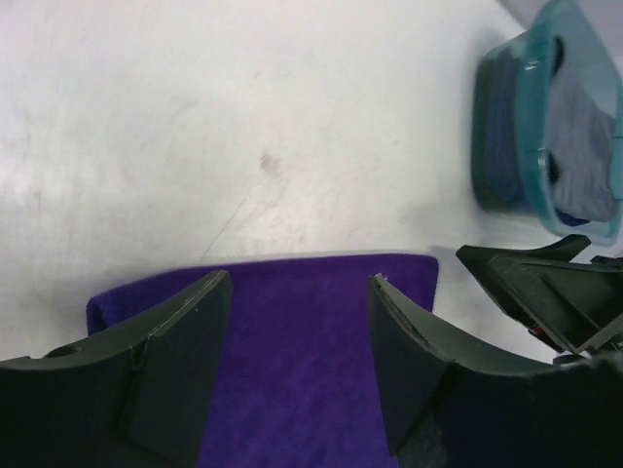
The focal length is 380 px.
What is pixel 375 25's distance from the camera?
1.045 feet

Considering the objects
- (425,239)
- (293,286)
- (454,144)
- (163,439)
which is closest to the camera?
(163,439)

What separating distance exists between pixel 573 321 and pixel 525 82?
0.760ft

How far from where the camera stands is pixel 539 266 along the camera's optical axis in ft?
0.907

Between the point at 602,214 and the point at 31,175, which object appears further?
the point at 602,214

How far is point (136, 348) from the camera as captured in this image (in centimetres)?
7.7

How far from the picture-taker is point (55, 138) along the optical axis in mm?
173

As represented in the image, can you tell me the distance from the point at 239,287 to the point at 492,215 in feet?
1.209

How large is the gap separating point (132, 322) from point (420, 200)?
31.9cm

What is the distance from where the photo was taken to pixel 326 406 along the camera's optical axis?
0.285 m

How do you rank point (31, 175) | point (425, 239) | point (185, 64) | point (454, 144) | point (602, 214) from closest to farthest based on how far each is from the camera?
point (31, 175), point (185, 64), point (425, 239), point (454, 144), point (602, 214)

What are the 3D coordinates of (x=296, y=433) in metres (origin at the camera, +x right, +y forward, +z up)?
(-0.009, 0.267, -0.136)

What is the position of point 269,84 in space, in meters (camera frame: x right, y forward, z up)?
(-0.026, 0.250, 0.101)

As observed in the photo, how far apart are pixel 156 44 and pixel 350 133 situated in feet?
0.504

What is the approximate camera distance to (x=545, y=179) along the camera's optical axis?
1.176 ft

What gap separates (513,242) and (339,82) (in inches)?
14.39

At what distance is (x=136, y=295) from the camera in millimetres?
191

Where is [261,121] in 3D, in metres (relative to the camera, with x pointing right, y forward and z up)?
(-0.031, 0.247, 0.075)

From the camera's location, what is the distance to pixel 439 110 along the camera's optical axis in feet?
1.271

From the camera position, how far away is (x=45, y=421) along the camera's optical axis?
0.175 ft

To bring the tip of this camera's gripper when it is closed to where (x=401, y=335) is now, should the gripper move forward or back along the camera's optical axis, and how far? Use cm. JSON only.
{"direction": "back", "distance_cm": 5.7}

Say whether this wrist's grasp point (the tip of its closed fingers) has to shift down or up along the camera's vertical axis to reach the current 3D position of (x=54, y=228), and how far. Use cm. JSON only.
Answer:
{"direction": "up", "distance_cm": 2.2}

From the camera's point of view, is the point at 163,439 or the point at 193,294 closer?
the point at 163,439

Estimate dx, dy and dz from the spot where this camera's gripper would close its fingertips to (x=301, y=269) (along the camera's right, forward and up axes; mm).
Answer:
(-1, 114, -4)

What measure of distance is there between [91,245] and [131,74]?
8.9 cm

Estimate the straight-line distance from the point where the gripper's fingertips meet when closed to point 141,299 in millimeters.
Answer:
92

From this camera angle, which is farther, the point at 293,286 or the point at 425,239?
the point at 425,239
